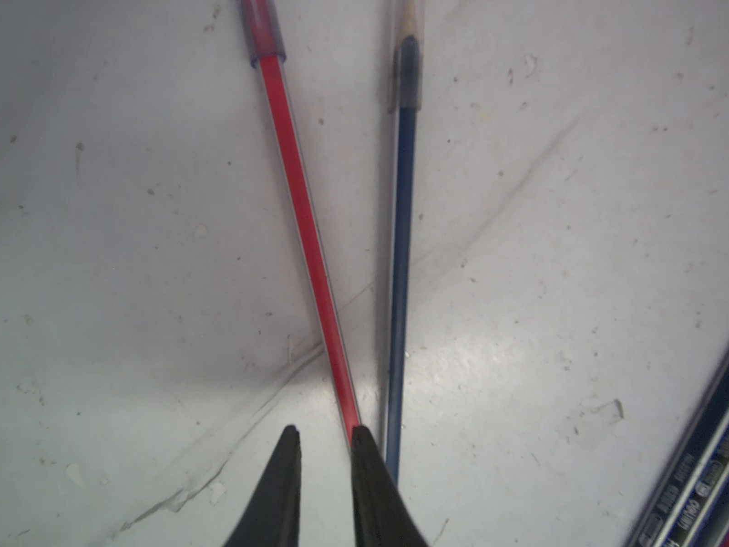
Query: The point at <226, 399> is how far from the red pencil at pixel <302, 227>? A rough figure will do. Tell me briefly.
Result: About 3 inches, straight-line.
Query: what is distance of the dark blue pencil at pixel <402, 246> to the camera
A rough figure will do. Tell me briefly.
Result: 4 inches or so.
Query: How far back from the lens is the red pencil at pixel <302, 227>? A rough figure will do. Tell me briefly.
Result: Around 4 inches.
